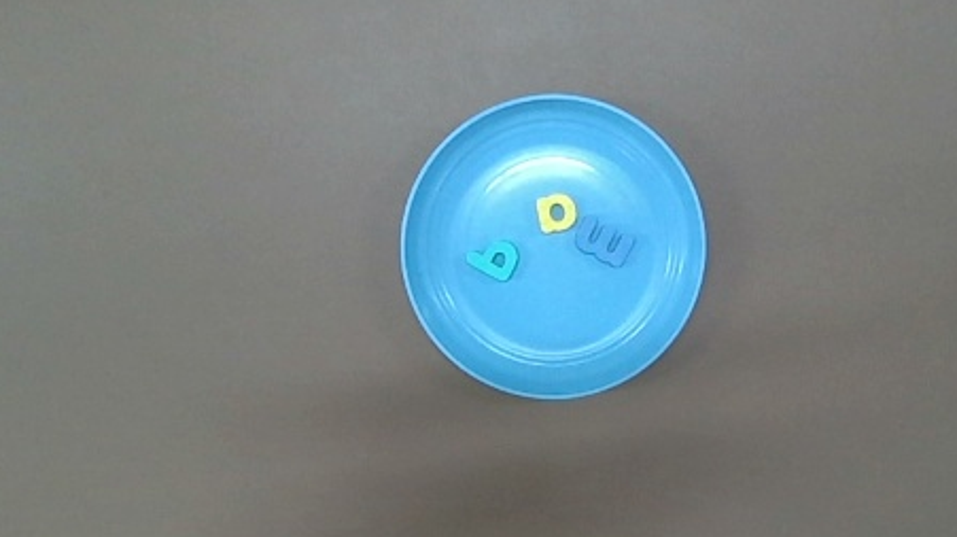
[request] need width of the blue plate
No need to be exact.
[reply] About 20 cm
